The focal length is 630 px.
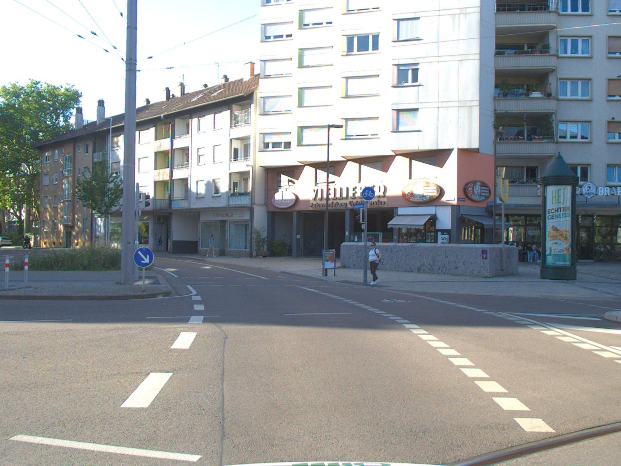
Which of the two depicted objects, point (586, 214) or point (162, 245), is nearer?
point (586, 214)

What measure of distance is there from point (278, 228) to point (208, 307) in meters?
36.2

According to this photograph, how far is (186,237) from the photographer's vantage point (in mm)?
60829

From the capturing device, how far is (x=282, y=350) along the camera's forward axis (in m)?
9.14

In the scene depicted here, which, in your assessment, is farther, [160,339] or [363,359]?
[160,339]

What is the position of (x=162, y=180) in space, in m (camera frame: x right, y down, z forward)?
(-14.48, -4.87, 61.23)

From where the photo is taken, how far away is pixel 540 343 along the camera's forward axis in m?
10.3

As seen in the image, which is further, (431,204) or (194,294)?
(431,204)

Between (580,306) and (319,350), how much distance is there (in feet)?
40.9

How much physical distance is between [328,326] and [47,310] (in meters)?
7.56

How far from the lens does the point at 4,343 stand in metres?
9.16

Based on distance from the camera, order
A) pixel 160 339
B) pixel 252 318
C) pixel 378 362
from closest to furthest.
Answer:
1. pixel 378 362
2. pixel 160 339
3. pixel 252 318

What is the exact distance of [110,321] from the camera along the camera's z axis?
42.0ft

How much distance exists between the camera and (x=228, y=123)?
5374 cm

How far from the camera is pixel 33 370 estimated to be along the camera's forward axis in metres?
7.39

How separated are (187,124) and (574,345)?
53.9 meters

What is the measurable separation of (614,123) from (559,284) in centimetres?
2020

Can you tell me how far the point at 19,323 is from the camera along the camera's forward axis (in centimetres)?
1225

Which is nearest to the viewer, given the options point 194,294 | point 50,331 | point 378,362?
point 378,362

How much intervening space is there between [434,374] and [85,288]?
17817 millimetres

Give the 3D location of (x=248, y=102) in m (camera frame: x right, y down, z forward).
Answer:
(-5.09, -10.27, 51.72)

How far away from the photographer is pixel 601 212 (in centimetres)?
4032

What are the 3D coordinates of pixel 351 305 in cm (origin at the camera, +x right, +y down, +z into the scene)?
(116, 194, 1770)
